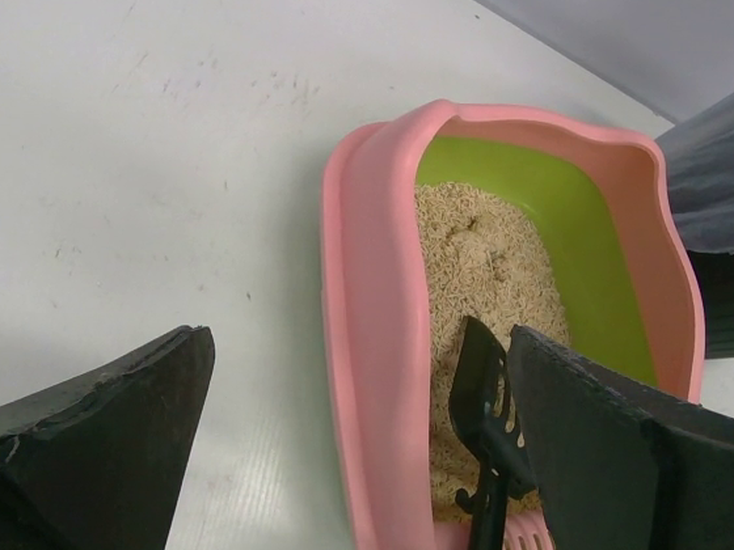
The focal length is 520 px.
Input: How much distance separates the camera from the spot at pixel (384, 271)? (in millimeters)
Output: 292 millimeters
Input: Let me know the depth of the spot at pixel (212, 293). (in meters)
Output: 0.376 meters
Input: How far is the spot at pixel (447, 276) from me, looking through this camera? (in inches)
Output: 16.7 inches
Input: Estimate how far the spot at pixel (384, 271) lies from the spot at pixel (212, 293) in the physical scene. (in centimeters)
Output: 15.0 centimeters
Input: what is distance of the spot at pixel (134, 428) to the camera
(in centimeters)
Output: 10.1 centimeters
